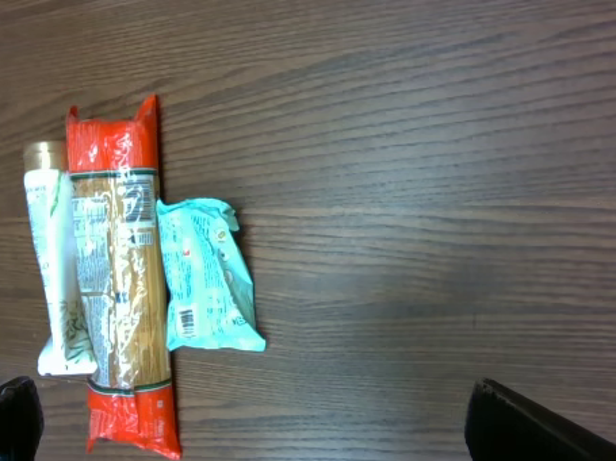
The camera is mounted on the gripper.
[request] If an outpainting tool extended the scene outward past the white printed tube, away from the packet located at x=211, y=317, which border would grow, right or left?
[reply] left
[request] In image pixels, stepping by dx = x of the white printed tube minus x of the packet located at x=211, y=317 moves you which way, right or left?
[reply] left
